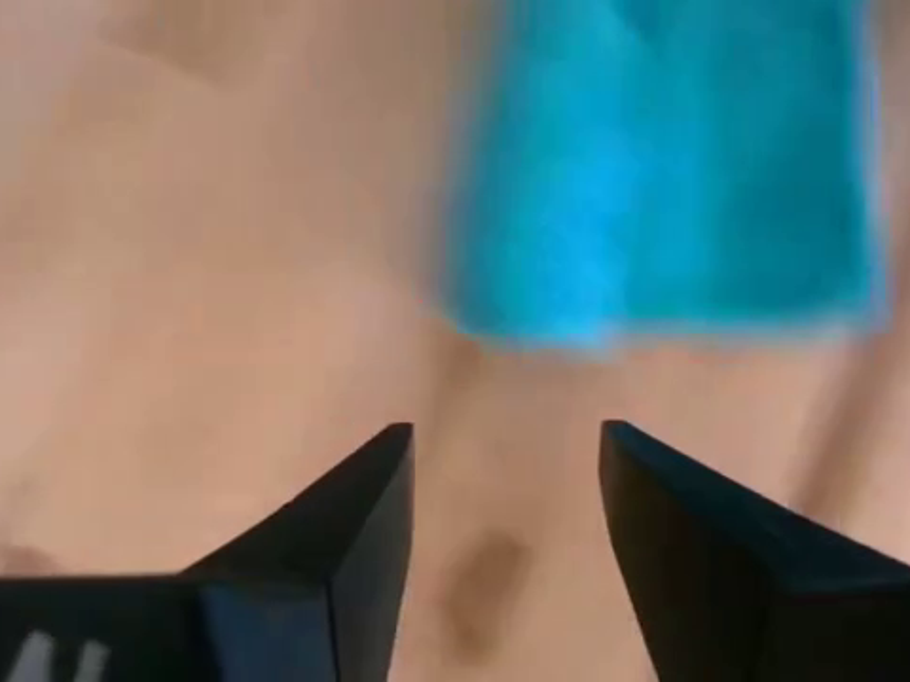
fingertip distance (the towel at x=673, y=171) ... 9.9 cm.
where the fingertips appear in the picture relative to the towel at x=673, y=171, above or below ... Below.
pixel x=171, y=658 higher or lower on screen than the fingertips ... Lower.
